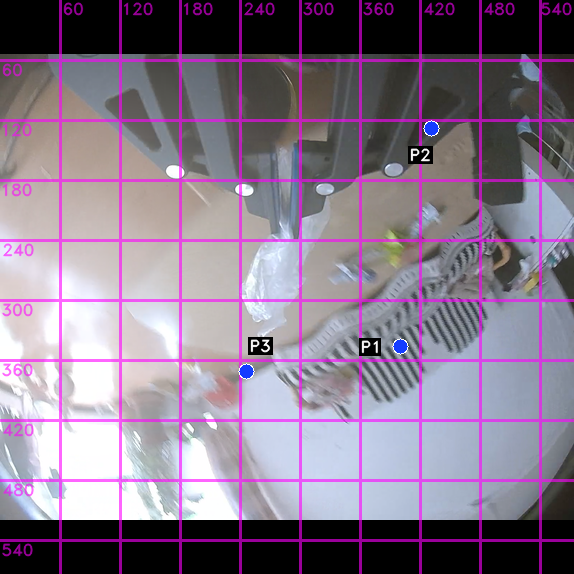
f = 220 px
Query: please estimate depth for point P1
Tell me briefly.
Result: Around 141.5 centimetres.
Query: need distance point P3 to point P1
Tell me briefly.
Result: I'd say 158.6 centimetres.
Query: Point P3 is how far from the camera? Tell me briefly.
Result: Roughly 223.7 centimetres from the viewpoint.
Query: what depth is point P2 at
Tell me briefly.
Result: About 4.0 centimetres.
